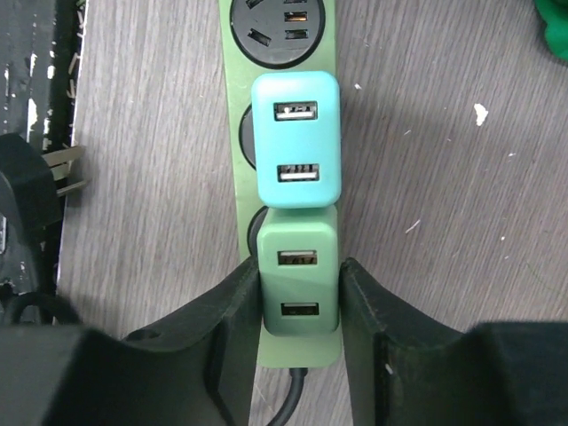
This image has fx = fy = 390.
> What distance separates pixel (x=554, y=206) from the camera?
I'd estimate 19.5 cm.
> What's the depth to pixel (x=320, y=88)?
It's about 10.8 cm away.
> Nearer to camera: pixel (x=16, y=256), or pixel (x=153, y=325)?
That would be pixel (x=153, y=325).
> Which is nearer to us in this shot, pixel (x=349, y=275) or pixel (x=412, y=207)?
It's pixel (x=349, y=275).
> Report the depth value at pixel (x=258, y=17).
14.2 cm.
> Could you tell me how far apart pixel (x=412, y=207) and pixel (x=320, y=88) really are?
Straight line: 11.0 cm.
